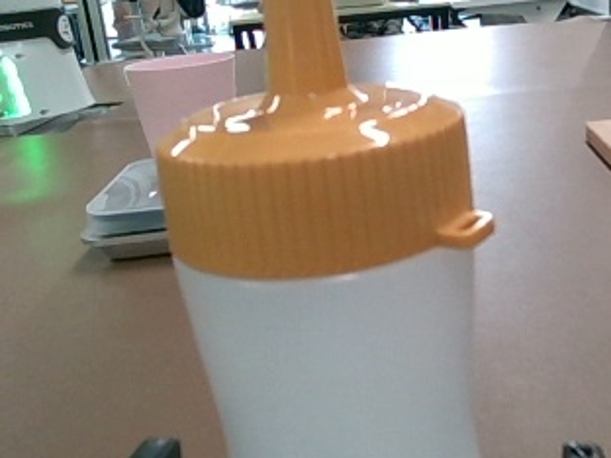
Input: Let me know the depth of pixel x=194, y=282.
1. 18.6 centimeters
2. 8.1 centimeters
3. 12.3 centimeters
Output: 3. 12.3 centimeters
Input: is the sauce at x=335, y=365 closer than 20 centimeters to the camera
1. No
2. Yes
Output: 2. Yes
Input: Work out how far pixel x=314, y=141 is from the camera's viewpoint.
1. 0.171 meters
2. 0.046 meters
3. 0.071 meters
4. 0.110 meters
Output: 4. 0.110 meters
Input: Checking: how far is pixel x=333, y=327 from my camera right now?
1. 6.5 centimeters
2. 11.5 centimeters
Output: 2. 11.5 centimeters
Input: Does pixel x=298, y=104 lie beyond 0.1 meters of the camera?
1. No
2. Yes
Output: 2. Yes
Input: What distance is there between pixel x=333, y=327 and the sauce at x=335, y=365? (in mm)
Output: 6 millimeters
